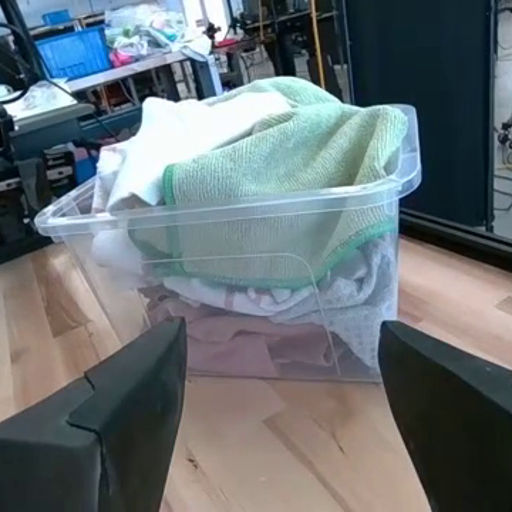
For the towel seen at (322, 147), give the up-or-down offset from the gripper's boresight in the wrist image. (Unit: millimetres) up: 19
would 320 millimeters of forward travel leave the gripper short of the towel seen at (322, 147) No.
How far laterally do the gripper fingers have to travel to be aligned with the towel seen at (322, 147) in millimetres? right: 41
